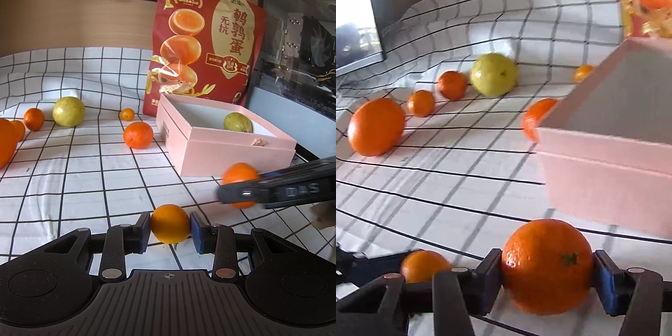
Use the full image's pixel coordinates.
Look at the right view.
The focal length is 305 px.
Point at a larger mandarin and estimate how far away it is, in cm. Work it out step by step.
Location: (547, 264)
Endpoints: (502, 267), (592, 267)
Size in the image = 592 - 502 = 90 px
True size ≈ 3.8 cm
Distance = focal length · true size / size in the image = 305 · 3.8 / 90 = 12.9 cm
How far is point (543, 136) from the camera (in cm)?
18.0
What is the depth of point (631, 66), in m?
0.303
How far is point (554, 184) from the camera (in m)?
0.201
